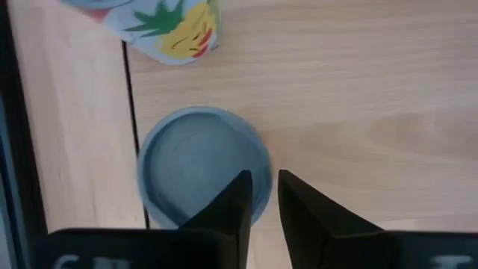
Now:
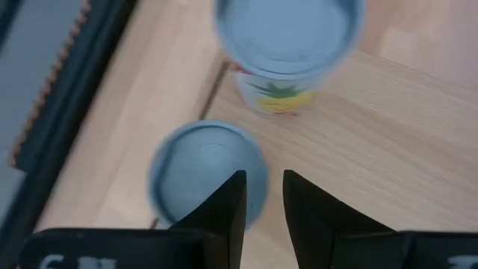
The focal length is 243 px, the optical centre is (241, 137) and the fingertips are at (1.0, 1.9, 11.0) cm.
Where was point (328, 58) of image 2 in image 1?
out of view
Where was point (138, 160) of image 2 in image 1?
[109, 176]
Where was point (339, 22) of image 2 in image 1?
out of view
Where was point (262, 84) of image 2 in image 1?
[133, 21]
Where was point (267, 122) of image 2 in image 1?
[200, 70]
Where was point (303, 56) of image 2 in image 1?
out of view
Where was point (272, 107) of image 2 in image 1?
[183, 50]
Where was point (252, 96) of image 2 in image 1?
[148, 45]
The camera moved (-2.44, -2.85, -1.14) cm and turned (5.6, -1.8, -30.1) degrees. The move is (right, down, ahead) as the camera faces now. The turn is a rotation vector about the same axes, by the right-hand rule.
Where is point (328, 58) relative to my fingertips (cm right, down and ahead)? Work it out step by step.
Same point in image 1: out of view, so can't triangulate
Depth by eye ≈ 10.4 cm
Right of the camera = (x - centre x) * depth / focal length = (328 - 241) * 10.4 / 243 = 3.7 cm
Down from the camera = (y - centre y) * depth / focal length = (58 - 137) * 10.4 / 243 = -3.4 cm
Offset = (right, down, depth) - fingertips = (3.7, -3.4, 10.4) - (1.0, 1.9, 11.0) = (2.7, -5.3, -0.6) cm
Between the fingers? no
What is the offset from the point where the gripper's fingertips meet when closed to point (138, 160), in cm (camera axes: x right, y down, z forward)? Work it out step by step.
Same point in image 1: (109, 176)
Lens distortion: small
With the camera's turn undone = (109, 176) rotated by (-5.6, 1.8, 30.1) degrees = (110, 129)
Parallax in y = 129 - 160 = -31 px
Pixels from centre = 129 - 137 = -8 px
Depth = (focal length * move down - pixels from centre * move ahead) / parallax = (243 * (-2.85) - (-8) * (-1.14)) / (-31) = (-692.55 - 9.12) / (-31) = -701.67 / (-31) = 22.6 cm
Right of the camera = (x - centre x) * depth / focal length = (138 - 241) * 22.6 / 243 = -9.6 cm
Down from the camera = (y - centre y) * depth / focal length = (160 - 137) * 22.6 / 243 = 2.1 cm
Offset = (right, down, depth) - fingertips = (-9.6, 2.1, 22.6) - (1.0, 1.9, 11.0) = (-10.6, 0.2, 11.6) cm
Between the fingers? no
